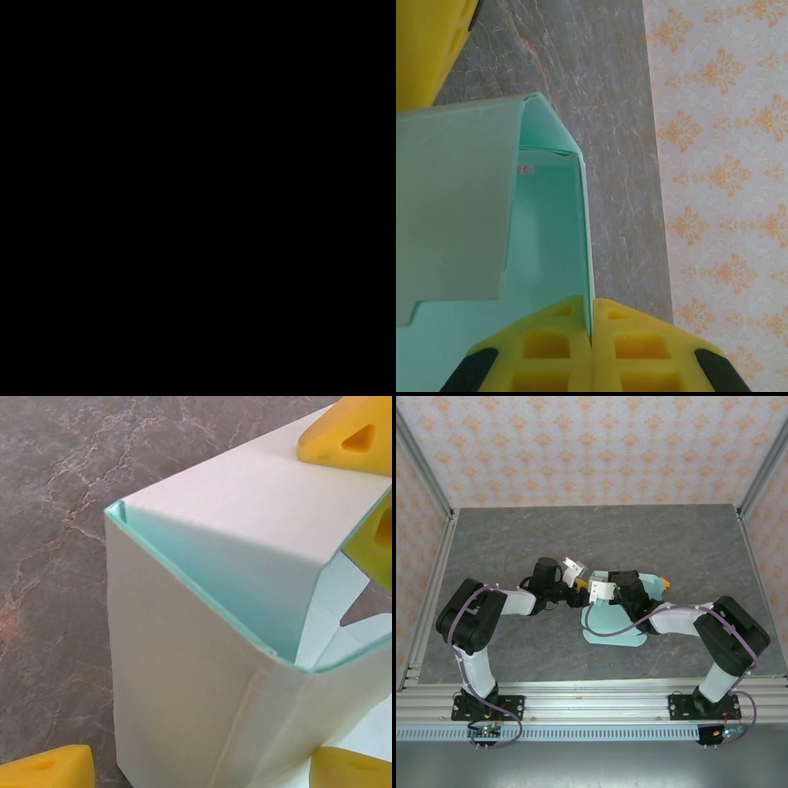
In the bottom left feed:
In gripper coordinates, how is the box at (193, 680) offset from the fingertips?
About 0.2 centimeters to the left, 3.4 centimeters up and 1.4 centimeters back.
